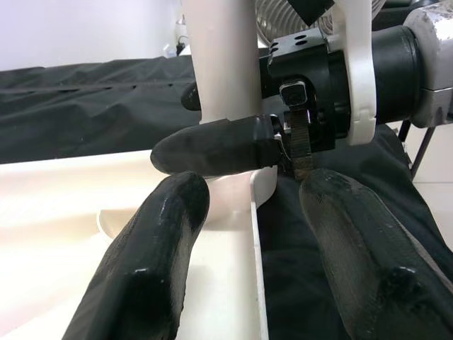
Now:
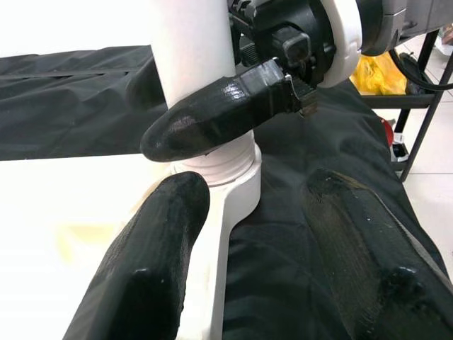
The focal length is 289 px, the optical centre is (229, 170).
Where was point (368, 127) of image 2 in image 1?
[386, 145]
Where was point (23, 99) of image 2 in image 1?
[30, 114]
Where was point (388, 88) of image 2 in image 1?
hidden
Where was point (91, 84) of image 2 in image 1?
[99, 99]
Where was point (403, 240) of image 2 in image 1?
on the gripper
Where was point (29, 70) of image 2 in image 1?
[35, 84]
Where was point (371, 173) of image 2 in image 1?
[395, 194]
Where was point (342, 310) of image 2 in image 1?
on the gripper
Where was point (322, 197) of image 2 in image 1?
on the gripper
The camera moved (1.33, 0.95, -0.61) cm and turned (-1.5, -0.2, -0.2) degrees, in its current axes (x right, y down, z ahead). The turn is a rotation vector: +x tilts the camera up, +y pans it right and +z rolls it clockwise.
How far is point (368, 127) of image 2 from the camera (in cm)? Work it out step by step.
Same point in image 1: (386, 145)
Lens distortion: small
Corrected for the turn = (386, 145) rotated by (1.5, 0.2, 0.2) degrees = (388, 138)
Shift in x = 388 − 368 = 20 px
Pixels from centre = 388 − 229 = 159 px
Depth = (focal length × move right − pixels from centre × move ahead) / shift = (289 × 1.33 − 159 × (-0.61)) / 20 = (384.37 − (-96.99)) / 20 = 481.36 / 20 = 24.1 cm
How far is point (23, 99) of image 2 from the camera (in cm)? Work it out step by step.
Same point in image 1: (30, 114)
Lens distortion: small
Corrected for the turn = (30, 114) rotated by (1.5, 0.2, 0.2) degrees = (31, 106)
Shift in x = 31 − 23 = 8 px, too small to triangulate
Depth ≈ 33.8 cm
